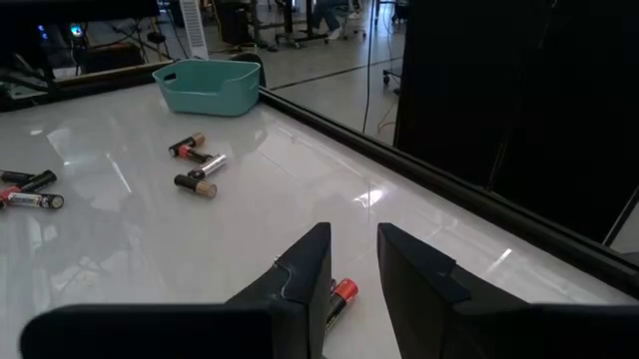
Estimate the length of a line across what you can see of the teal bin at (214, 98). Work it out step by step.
Physical span ≈ 15.0 cm
Opposite edges: (158, 84), (258, 90)
Span in the image = √((258 - 158)² + (90 - 84)²) = 100 px
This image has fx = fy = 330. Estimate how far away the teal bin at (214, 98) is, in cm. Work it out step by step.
Depth = focal length · physical span / span in the image = 330 · 15.0 / 100 = 49.5 cm
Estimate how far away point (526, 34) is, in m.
1.19
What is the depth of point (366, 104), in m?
2.81
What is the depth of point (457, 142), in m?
1.57
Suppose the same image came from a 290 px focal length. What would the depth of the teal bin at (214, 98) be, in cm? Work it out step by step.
Depth = focal length · physical span / span in the image = 290 · 15.0 / 100 = 43.5 cm
